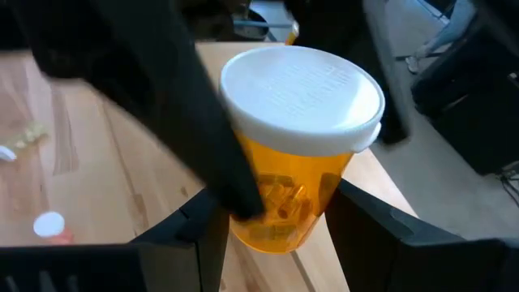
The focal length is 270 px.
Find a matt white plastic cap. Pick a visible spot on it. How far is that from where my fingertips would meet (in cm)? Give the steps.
Where the fingertips would meet: pixel (284, 188), depth ≈ 10.9 cm
Matt white plastic cap: pixel (303, 97), depth ≈ 6.4 cm
Ahead = object depth - fingertip depth = 6.4 - 10.9 = -4.5 cm
Right of the fingertips ≈ 0.0 cm
Down from the fingertips ≈ -3.0 cm
Distance = √(ahead² + right² + down²) = √((-4.5)² + 0.0² + (-3.0)²) = 5.4 cm
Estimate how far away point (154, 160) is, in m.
0.430
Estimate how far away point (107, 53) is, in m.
0.077
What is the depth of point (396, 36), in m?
3.159
